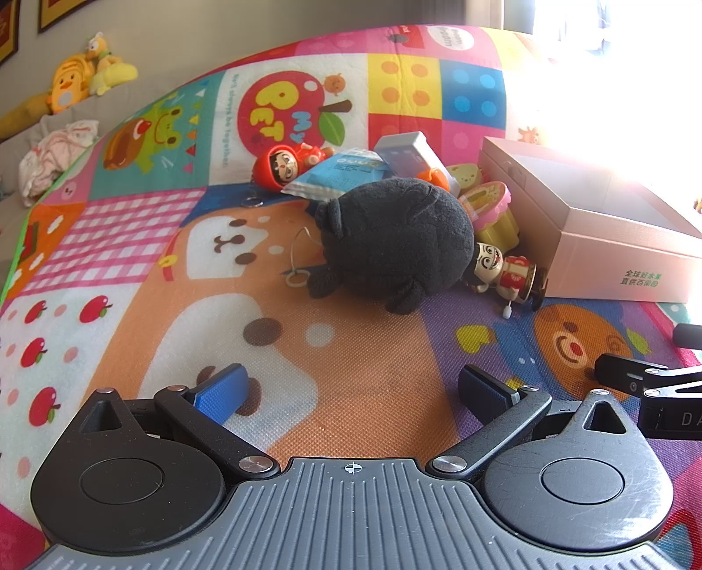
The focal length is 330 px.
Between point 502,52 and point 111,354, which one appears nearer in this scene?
point 111,354

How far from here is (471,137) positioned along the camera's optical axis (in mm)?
397

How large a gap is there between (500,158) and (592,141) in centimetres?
32.7

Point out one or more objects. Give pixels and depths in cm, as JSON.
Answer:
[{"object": "blue snack packet", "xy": [337, 174], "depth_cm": 27.2}, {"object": "black plush toy", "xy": [395, 240], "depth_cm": 15.9}, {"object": "yellow-pink cupcake toy", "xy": [494, 209], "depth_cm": 19.6}, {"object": "red doll keychain", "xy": [285, 164], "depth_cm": 31.4}, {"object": "grey box", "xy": [405, 152], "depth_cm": 24.5}, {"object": "wind-up figurine", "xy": [504, 272], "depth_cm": 19.1}]

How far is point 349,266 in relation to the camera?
16.4 centimetres

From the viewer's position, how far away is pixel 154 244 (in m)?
0.264

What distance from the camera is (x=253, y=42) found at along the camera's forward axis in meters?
0.927

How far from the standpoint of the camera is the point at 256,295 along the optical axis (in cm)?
20.8

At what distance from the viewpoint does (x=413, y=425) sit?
0.450 feet

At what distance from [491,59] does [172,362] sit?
1.760 feet

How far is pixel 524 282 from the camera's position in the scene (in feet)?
0.603

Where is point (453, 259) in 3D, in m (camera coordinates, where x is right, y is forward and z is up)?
(0.054, 0.166, 0.016)

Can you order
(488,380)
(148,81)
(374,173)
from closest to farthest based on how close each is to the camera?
(488,380) → (374,173) → (148,81)

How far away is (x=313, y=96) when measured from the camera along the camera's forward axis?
0.367 meters

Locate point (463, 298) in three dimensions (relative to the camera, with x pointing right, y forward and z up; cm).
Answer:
(7.2, 20.5, -0.6)

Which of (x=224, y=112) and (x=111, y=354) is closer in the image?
(x=111, y=354)

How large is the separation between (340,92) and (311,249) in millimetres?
252

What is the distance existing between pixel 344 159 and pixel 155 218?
8.48 inches
